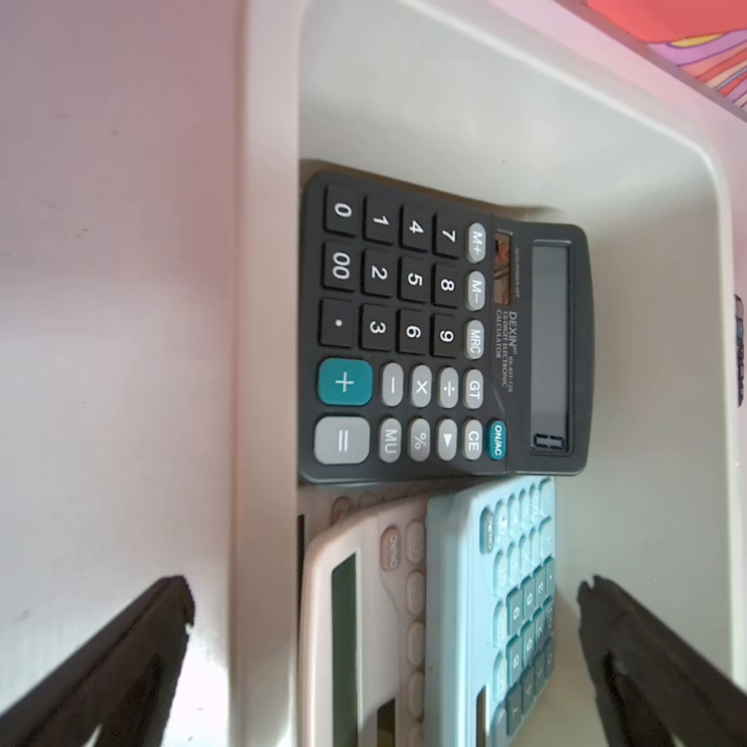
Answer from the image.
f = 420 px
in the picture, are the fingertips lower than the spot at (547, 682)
no
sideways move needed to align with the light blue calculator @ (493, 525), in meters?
right 0.049
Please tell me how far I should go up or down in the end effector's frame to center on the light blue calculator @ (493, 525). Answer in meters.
down 0.053
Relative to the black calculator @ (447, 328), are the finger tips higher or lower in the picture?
lower
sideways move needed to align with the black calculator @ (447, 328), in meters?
right 0.029
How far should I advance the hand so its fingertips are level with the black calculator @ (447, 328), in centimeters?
11.0
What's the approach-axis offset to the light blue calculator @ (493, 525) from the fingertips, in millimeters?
72
